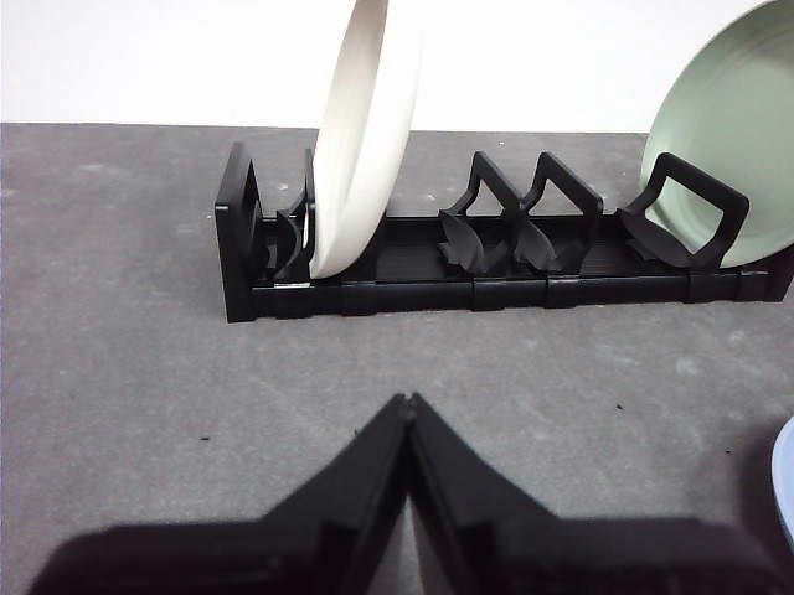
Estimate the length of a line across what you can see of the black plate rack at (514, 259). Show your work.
True span ≈ 34.4 cm
Opposite edges: (217, 233), (747, 212)
Span in the image = sqrt((747 - 217)^2 + (233 - 212)^2) = 530 px
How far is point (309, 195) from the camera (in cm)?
39.6
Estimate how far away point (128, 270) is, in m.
0.40
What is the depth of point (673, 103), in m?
0.48
